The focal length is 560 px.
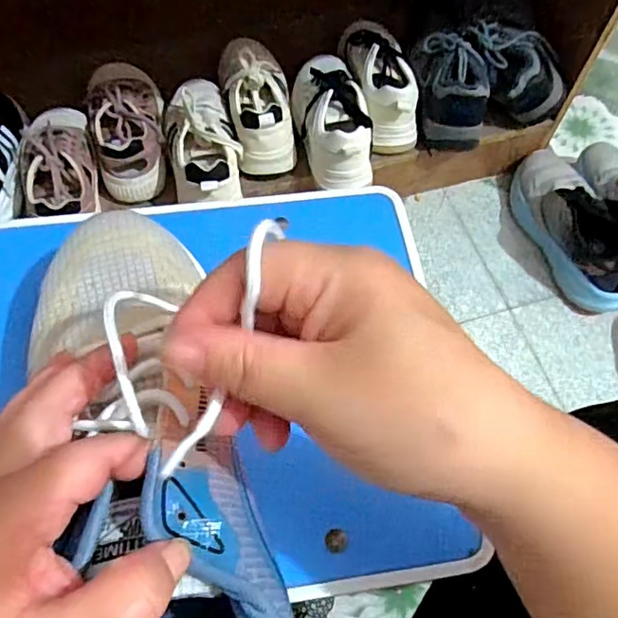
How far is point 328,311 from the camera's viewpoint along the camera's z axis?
16.6cm

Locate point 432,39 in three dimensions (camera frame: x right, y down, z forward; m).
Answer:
(0.185, -0.404, 0.840)

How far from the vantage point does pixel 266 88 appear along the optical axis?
2.613 feet

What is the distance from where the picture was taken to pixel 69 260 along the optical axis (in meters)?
0.284

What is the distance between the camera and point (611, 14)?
0.754m

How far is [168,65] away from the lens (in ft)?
3.431

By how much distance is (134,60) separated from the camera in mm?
1032

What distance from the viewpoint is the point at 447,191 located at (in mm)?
946

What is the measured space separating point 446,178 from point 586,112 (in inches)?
13.61

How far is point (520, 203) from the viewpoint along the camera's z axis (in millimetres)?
910

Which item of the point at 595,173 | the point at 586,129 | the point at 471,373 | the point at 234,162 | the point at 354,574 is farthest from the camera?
the point at 586,129

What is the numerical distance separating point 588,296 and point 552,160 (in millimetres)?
232

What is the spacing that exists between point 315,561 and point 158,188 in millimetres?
618

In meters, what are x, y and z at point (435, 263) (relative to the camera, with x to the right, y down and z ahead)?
(0.197, -0.072, 0.873)

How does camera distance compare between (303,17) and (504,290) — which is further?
(303,17)

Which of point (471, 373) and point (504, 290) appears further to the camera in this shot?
point (504, 290)

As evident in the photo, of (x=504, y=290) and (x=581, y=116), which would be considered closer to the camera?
(x=504, y=290)

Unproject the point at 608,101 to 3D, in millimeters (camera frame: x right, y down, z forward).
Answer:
(566, -392, 1062)

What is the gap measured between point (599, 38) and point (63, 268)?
0.795 meters

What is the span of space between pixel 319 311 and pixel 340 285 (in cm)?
1.0

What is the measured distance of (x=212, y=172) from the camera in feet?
2.274

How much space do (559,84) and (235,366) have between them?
0.824 metres

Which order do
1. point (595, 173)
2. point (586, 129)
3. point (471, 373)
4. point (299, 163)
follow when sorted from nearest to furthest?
point (471, 373), point (299, 163), point (595, 173), point (586, 129)
